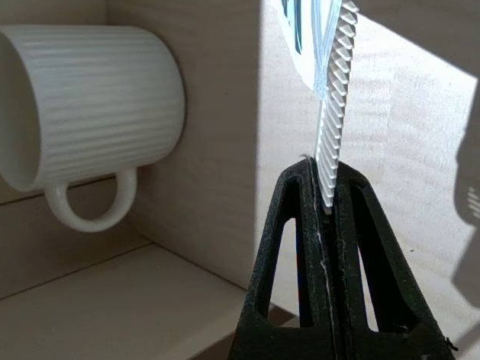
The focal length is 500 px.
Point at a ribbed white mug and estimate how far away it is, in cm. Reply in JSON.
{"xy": [75, 82], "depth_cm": 26.2}
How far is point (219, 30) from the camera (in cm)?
28.5
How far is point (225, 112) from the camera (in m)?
0.298
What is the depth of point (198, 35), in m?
0.297
